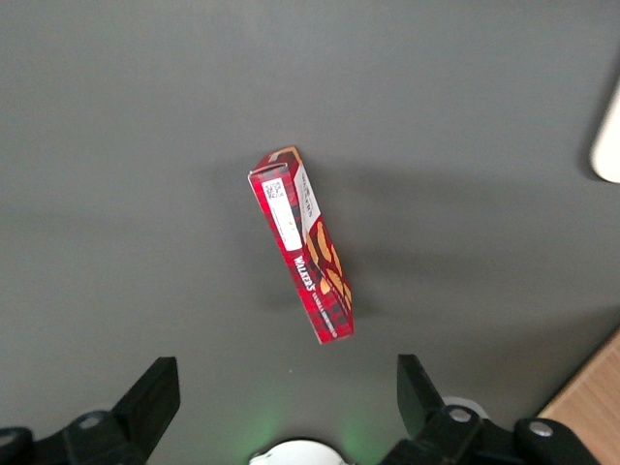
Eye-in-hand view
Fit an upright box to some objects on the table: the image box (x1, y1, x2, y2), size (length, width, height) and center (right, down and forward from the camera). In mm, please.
- red Walkers cookie box: [248, 146, 354, 344], [216, 46, 103], [-1, 9, 440] mm

